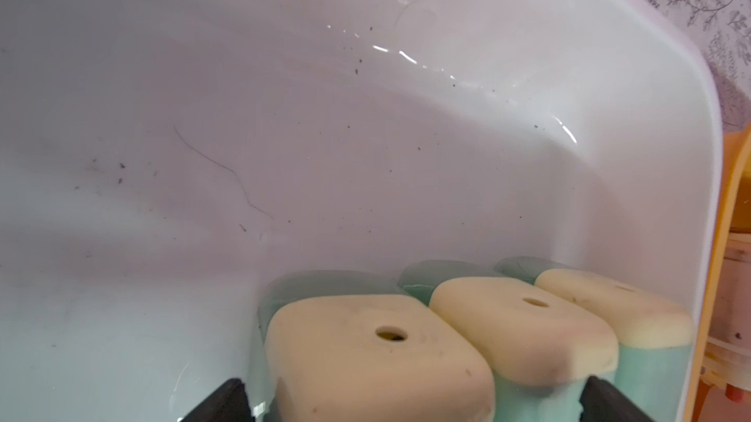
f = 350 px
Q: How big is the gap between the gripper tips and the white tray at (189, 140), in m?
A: 0.108 m.
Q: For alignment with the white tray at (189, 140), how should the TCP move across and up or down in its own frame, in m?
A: Left 0.080 m; up 0.049 m.
